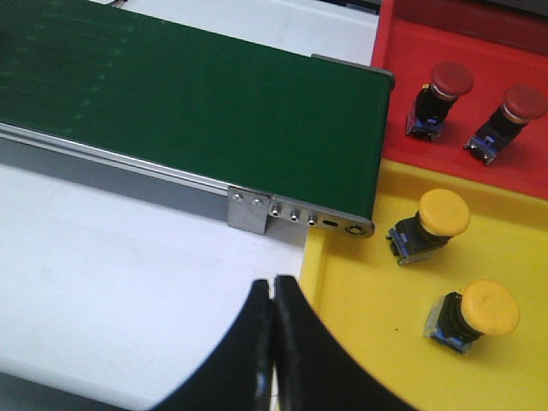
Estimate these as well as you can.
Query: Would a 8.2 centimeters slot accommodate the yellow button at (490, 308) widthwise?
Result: yep
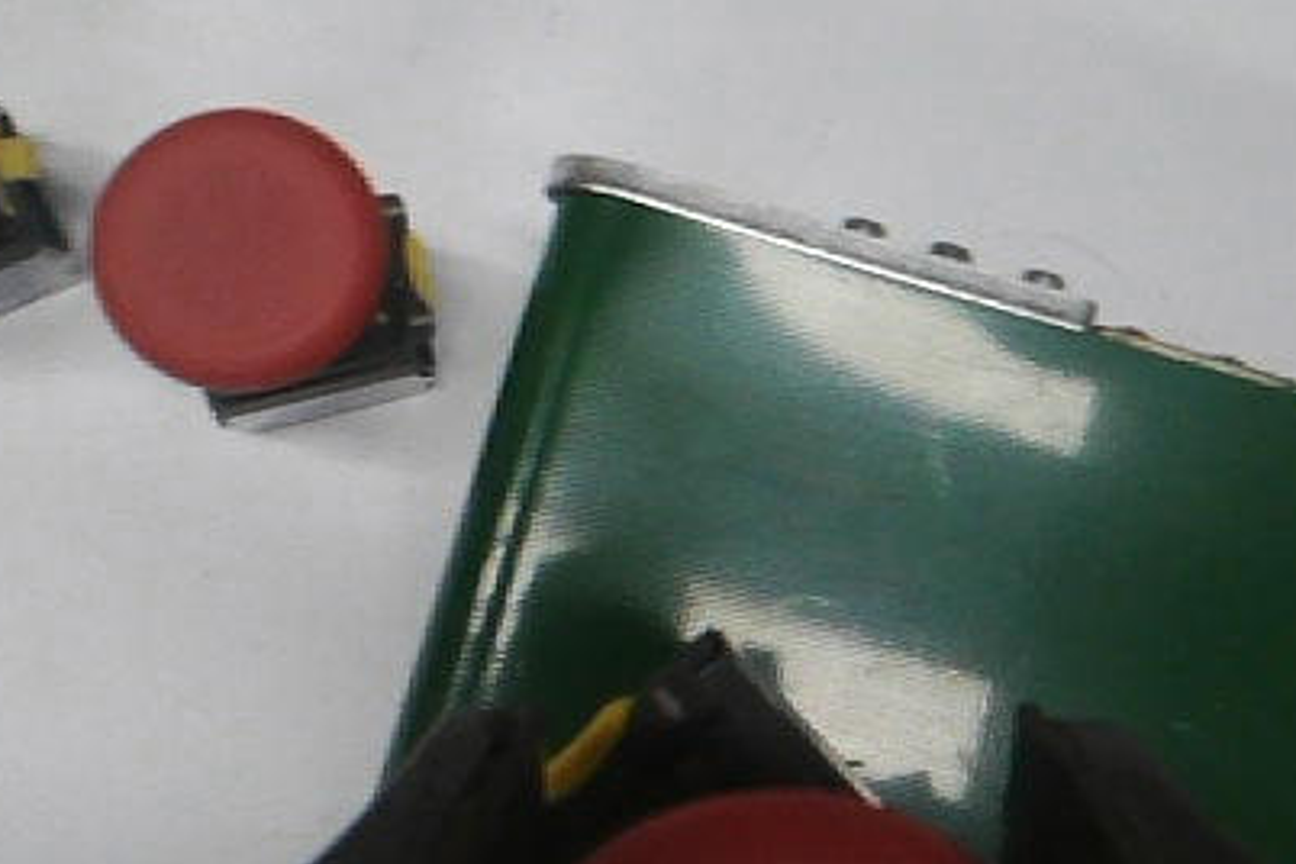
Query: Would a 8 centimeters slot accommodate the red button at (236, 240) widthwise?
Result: yep
